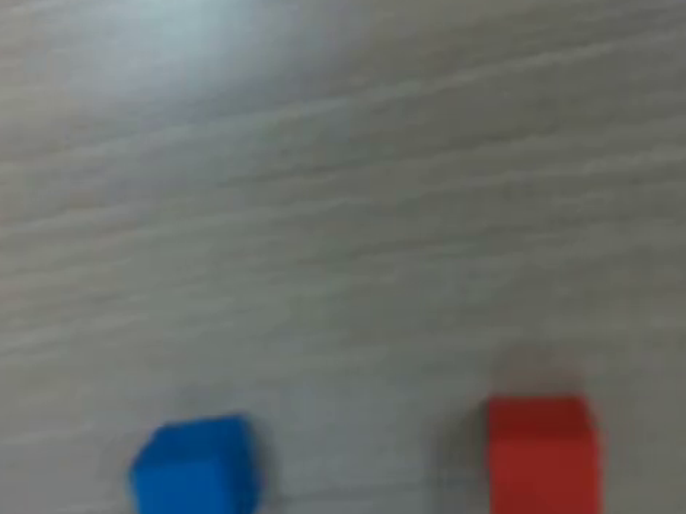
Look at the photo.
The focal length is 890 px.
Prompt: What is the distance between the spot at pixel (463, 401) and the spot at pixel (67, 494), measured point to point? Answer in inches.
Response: 4.7in.

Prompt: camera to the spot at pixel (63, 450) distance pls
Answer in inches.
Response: 10.1in.

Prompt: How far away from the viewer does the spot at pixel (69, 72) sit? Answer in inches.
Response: 9.1in.

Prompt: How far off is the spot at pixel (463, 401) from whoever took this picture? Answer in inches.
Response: 9.3in.

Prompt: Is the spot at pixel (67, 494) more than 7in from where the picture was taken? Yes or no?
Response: Yes.

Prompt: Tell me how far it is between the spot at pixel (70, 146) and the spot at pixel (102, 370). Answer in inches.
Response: 2.5in.

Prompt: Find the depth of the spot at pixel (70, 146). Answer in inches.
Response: 9.2in.

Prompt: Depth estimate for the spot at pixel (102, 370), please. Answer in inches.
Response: 9.8in.

